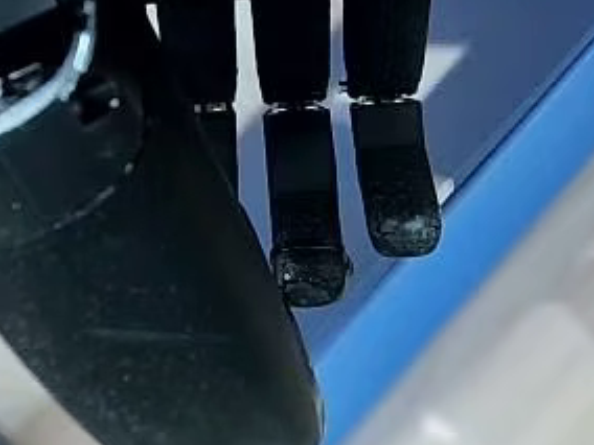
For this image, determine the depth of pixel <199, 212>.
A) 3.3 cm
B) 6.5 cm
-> B
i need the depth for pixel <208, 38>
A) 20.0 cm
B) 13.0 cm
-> B
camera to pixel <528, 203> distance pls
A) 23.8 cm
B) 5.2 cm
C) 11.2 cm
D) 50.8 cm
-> A
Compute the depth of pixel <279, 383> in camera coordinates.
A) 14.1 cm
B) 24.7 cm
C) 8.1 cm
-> C
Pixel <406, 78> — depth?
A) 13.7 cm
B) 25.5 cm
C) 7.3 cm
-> A
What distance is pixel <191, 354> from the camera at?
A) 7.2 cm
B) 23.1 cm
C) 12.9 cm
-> A
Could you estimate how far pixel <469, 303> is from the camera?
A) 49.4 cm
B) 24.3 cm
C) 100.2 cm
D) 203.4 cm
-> B
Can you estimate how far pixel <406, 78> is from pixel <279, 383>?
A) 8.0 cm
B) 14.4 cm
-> A
